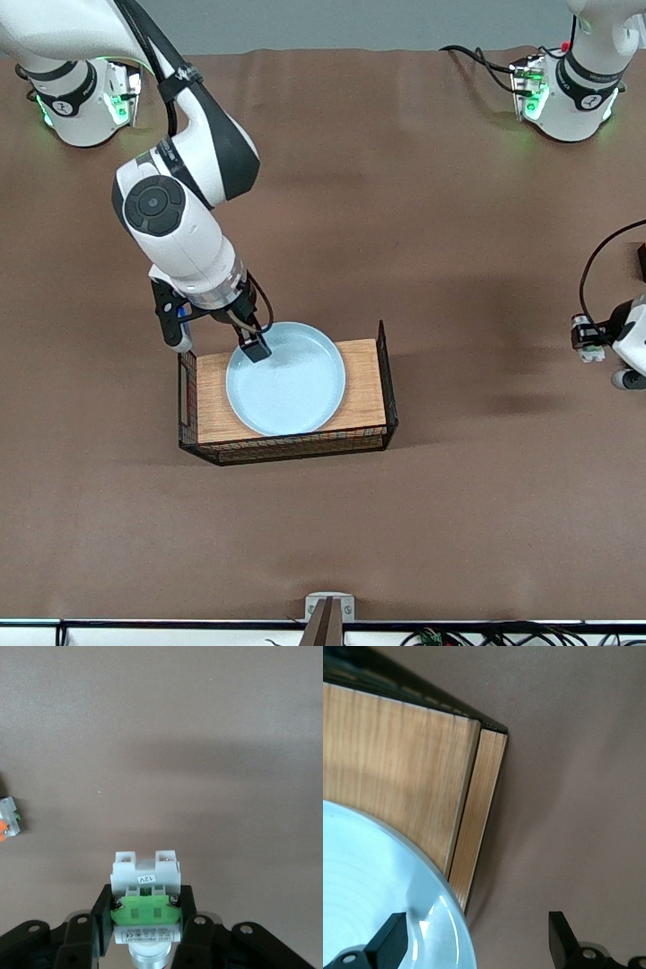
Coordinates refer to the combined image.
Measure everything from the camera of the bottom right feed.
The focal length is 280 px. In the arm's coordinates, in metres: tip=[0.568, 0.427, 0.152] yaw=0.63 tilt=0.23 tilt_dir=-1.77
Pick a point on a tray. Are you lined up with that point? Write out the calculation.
Tray: pixel (373, 753)
Where the gripper would land: (477, 919)
Offset right in the image ≈ -0.048 m
Offset up in the image ≈ 0.097 m
Image right, in the arm's axes = (cos(yaw), sin(yaw)) = (cos(0.63), sin(0.63)) = (0.808, 0.589)
Image up, in the arm's axes = (-sin(yaw), cos(yaw)) = (-0.589, 0.808)
Move = offset right × image right + offset up × image up = -0.048 × (0.808, 0.589) + 0.097 × (-0.589, 0.808) = (-0.096, 0.050) m
New position = tip + move = (0.568, 0.427) + (-0.096, 0.050) = (0.472, 0.477) m
Distance to move = √((-0.096)² + 0.050²) = 0.108 m
Lined up (within 0.02 m)? 0.108 ≥ 0.02, so no
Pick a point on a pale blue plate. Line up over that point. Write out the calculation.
Pale blue plate: pixel (330, 883)
Where the gripper would land: (477, 919)
Offset right in the image ≈ -0.083 m
Offset up in the image ≈ 0.025 m
Image right, in the arm's axes = (cos(yaw), sin(yaw)) = (cos(0.63), sin(0.63)) = (0.808, 0.589)
Image up, in the arm's axes = (-sin(yaw), cos(yaw)) = (-0.589, 0.808)
Move = offset right × image right + offset up × image up = -0.083 × (0.808, 0.589) + 0.025 × (-0.589, 0.808) = (-0.082, -0.029) m
New position = tip + move = (0.568, 0.427) + (-0.082, -0.029) = (0.486, 0.398) m
Distance to move = √((-0.082)² + (-0.029)²) = 0.087 m
Lined up before the move (within 0.02 m)? 0.087 ≥ 0.02, so no
